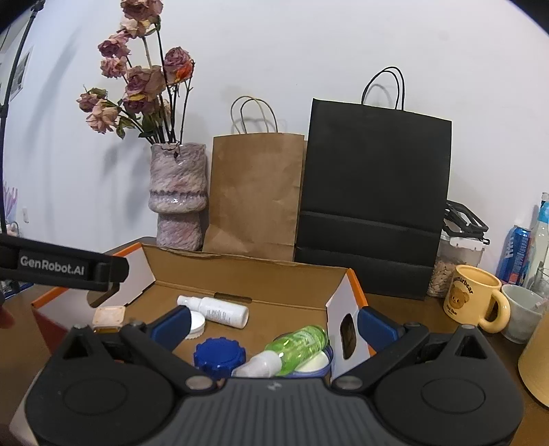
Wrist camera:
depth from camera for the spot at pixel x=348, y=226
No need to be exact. Approximately 421 millimetres
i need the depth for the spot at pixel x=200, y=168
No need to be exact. Approximately 514 millimetres
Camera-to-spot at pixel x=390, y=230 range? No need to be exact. Approximately 402 millimetres
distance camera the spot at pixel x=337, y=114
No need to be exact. Approximately 383 millimetres
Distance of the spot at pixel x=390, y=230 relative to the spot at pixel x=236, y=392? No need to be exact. Approximately 409 millimetres
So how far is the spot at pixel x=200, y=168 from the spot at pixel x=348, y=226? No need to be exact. Approximately 329 millimetres
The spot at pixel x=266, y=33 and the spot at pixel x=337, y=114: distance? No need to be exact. Approximately 317 millimetres
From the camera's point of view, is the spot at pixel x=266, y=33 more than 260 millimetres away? Yes
